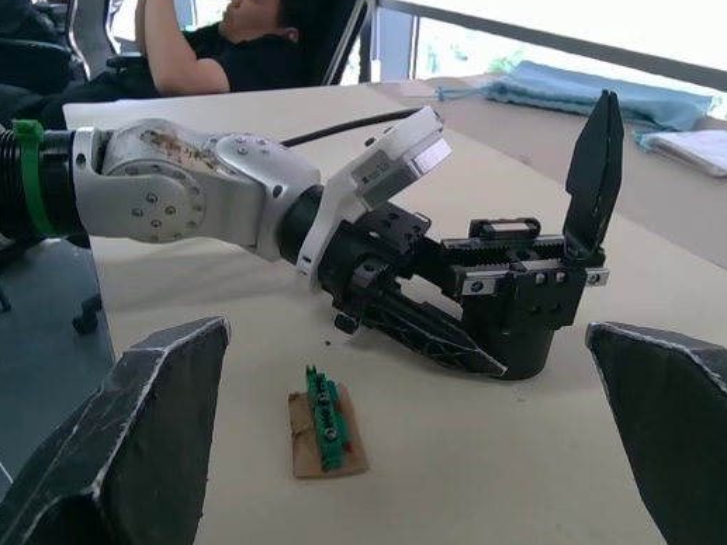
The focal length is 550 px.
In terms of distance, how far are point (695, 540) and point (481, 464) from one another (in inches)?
6.34

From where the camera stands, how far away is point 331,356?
28.5 cm

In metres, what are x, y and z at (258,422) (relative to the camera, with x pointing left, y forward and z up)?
(0.046, 0.245, -0.066)

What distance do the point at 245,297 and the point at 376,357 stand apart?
0.297 ft

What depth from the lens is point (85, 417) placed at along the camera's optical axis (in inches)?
2.57

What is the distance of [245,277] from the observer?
0.34m

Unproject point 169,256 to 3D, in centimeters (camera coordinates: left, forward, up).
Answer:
(12.6, 36.2, 1.1)

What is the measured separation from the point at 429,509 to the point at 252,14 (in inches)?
49.33

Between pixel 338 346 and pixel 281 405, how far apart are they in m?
0.05

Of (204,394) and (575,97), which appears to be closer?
(204,394)

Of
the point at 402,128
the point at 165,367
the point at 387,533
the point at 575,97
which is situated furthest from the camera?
the point at 575,97

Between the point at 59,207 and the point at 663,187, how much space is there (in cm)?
49.9

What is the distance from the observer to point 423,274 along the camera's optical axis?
0.944ft

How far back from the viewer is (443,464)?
22.9 cm

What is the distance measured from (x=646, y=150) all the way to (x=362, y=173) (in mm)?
479

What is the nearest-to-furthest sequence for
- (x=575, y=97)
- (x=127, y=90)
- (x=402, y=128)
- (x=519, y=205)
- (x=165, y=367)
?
(x=165, y=367) < (x=402, y=128) < (x=519, y=205) < (x=575, y=97) < (x=127, y=90)

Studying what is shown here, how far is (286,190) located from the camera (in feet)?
0.96

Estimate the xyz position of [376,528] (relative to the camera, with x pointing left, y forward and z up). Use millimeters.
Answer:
(-5, 203, -94)

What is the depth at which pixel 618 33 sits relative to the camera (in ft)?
3.31

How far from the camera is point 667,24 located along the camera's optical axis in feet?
3.07

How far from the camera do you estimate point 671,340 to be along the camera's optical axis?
8.1cm

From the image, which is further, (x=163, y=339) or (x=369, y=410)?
(x=369, y=410)

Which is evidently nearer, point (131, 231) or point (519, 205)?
point (131, 231)
